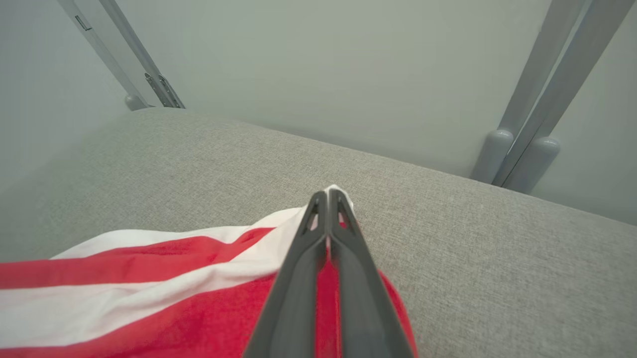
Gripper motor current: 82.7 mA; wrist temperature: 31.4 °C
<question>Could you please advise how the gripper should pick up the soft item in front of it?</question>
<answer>Pinch a raised fold gently and lift slowly so that the fabric doesn't snag or slip.</answer>
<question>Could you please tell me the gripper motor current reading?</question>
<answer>82.7 mA</answer>
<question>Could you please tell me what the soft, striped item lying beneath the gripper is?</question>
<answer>A piece of striped fabric</answer>
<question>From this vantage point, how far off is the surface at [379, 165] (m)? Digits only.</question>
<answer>0.242</answer>
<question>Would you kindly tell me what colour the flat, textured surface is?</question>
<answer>Grey</answer>
